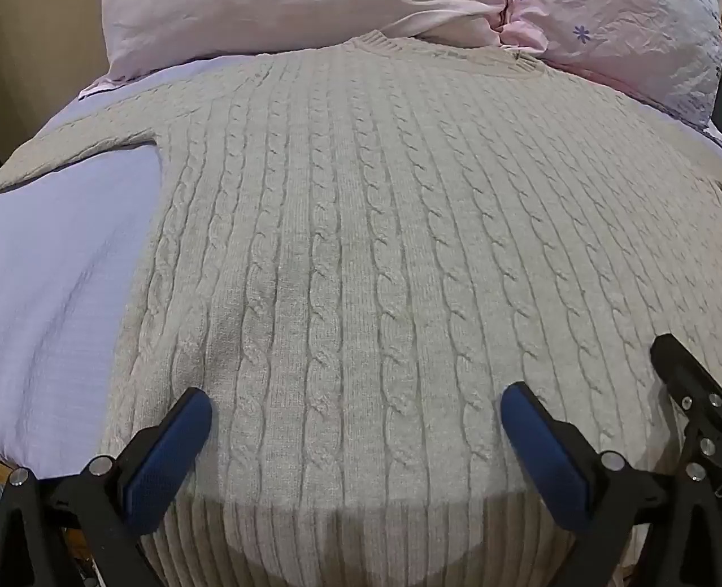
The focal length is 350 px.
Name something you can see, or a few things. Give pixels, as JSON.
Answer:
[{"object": "lilac sheet", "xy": [36, 286]}, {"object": "cream cable-knit sweater", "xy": [358, 240]}]

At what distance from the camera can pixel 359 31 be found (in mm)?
304

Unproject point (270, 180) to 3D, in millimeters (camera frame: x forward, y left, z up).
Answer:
(164, 45, 57)

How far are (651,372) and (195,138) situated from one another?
280mm

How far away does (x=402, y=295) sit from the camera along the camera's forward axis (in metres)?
0.126

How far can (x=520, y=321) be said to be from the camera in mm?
119

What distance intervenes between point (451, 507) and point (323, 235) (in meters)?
0.112

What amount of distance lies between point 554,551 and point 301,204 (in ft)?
0.560

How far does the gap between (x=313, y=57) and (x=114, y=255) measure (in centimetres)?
26.4

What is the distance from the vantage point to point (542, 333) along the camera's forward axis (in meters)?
0.116

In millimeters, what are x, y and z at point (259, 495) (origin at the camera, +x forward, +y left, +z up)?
(89, 30, -61)

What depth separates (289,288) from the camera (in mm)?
128

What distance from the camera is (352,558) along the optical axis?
7.9 cm

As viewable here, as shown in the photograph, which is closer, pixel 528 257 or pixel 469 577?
pixel 469 577

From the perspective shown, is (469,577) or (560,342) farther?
(560,342)

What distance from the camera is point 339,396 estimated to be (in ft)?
0.349

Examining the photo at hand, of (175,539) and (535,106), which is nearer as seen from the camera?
(175,539)

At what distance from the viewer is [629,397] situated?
0.099 meters
